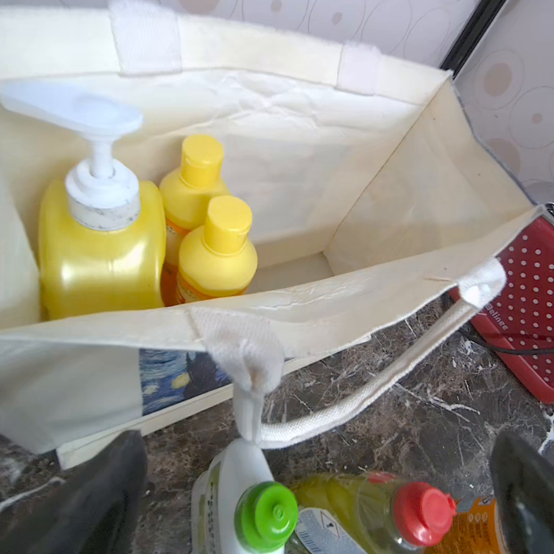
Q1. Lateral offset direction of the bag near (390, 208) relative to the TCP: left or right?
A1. right

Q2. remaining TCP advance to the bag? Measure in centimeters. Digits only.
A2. 32.0

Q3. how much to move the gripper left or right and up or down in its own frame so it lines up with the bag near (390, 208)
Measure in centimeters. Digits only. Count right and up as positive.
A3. 8.3, -5.5

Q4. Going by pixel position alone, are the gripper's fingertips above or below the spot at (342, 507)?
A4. above

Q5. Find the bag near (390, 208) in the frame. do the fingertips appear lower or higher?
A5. lower

